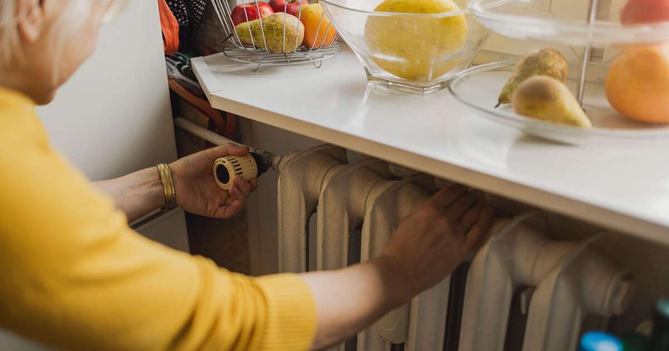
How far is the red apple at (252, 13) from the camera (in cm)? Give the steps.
Edge pixels: (231, 17), (270, 5)
True size ≈ 7.1 cm
Size in pixels = √((270 - 231)² + (17 - 5)²) = 41 px
Focal length ≈ 540 px
Depth = focal length · true size / size in pixels = 540 · 7.1 / 41 = 93.5 cm
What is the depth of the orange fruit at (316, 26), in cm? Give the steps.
Edge pixels: (317, 2), (317, 48)
True size ≈ 7.8 cm
Size in pixels = 48 - 2 = 46 px
Depth = focal length · true size / size in pixels = 540 · 7.8 / 46 = 91.6 cm
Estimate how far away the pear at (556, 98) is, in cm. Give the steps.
Edge pixels: (511, 105), (589, 119)
True size ≈ 8.2 cm
Size in pixels = √((589 - 511)² + (119 - 105)²) = 79 px
Depth = focal length · true size / size in pixels = 540 · 8.2 / 79 = 56.1 cm
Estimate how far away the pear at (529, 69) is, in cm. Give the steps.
Edge pixels: (498, 97), (568, 69)
True size ≈ 8.8 cm
Size in pixels = √((568 - 498)² + (97 - 69)²) = 75 px
Depth = focal length · true size / size in pixels = 540 · 8.8 / 75 = 63.4 cm
